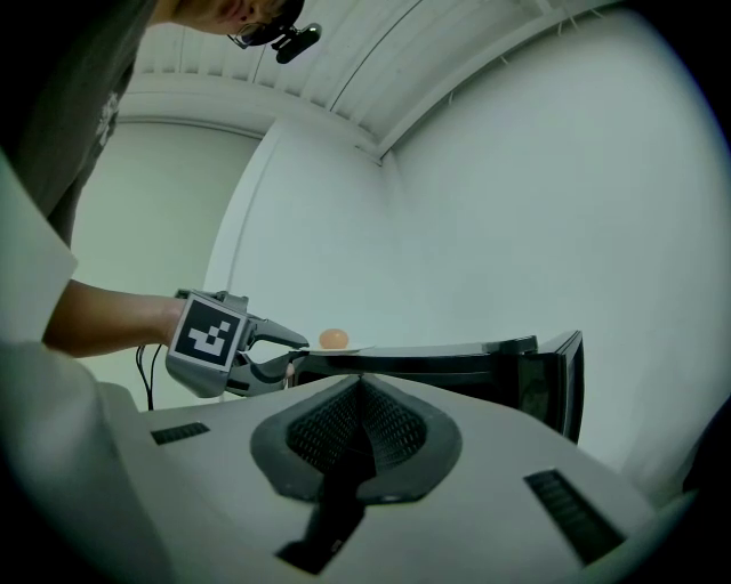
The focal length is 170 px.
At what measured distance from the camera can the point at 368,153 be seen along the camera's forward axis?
1.435m

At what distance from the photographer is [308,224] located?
3.066ft

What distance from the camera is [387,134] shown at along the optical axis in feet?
4.144

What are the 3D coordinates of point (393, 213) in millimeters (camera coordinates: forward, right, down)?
(1257, 233, -585)

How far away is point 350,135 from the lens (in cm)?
128.2

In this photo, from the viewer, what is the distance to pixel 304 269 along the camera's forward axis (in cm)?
85.9

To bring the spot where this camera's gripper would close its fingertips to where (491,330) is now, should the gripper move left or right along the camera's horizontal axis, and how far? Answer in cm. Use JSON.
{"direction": "right", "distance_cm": 58.8}

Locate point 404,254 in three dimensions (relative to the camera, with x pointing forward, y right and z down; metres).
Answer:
(1.125, 0.278, -0.234)

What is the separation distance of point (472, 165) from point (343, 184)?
2.819 feet

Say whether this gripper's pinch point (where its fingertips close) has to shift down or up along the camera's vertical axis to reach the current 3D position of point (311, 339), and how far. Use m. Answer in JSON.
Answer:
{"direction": "down", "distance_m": 0.181}

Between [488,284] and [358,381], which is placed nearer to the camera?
[358,381]

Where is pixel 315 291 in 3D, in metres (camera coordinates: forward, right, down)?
(0.858, -0.238, 0.007)

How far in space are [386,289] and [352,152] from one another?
4.190ft

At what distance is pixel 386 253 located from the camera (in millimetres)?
1163

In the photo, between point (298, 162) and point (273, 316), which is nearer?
point (273, 316)

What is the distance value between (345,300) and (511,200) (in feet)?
3.183

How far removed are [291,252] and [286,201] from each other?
1.102ft

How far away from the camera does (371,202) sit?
1.239 metres

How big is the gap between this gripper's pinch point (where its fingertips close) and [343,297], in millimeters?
824

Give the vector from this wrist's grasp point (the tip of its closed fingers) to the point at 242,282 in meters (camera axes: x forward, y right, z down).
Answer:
(0.588, -0.536, -0.088)

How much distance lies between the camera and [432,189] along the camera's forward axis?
1005mm

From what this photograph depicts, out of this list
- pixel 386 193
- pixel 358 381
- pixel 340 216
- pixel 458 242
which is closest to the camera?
pixel 358 381

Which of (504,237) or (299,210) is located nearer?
(504,237)

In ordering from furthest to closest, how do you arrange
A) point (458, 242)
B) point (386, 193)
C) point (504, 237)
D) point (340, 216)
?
point (386, 193) → point (340, 216) → point (458, 242) → point (504, 237)

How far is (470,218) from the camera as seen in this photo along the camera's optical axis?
2.607 ft

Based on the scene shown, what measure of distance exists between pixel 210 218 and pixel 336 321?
0.954m

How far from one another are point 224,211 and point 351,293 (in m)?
0.921
